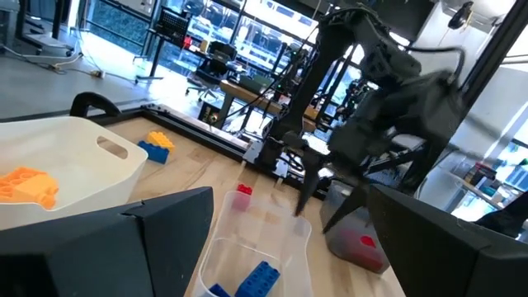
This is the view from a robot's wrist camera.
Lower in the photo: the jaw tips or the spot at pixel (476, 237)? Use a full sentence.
The spot at pixel (476, 237) is lower in the photo.
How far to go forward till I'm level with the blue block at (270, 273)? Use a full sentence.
The forward distance from the fingertips along the approach axis to the blue block at (270, 273) is 7.4 inches.
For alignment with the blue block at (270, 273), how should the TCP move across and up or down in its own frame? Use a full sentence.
To point right at the blue block at (270, 273), I need to shift 0.2 inches to the left and 8.9 inches down.
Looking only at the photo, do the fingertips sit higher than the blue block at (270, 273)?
Yes.
